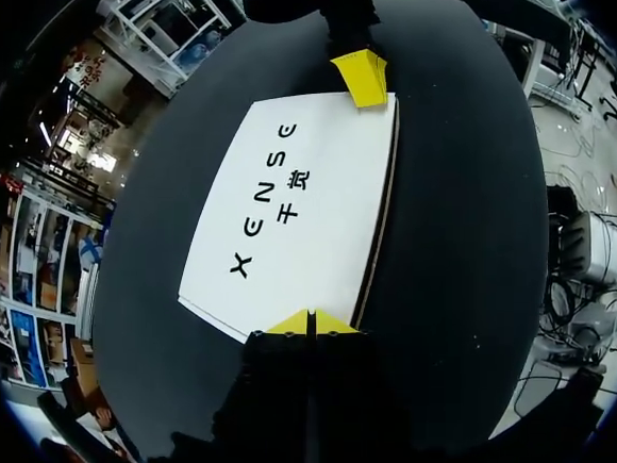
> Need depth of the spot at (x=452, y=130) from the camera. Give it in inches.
The depth is 6.0 inches.
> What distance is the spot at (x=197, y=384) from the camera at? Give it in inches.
Roughly 6.9 inches.
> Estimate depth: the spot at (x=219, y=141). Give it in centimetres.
Approximately 25.8 centimetres.
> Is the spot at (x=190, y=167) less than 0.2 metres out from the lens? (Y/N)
N
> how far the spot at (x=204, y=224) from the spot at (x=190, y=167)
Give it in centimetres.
Close to 15.4 centimetres.
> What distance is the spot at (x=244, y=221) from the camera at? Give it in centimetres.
Estimated at 14.3 centimetres.
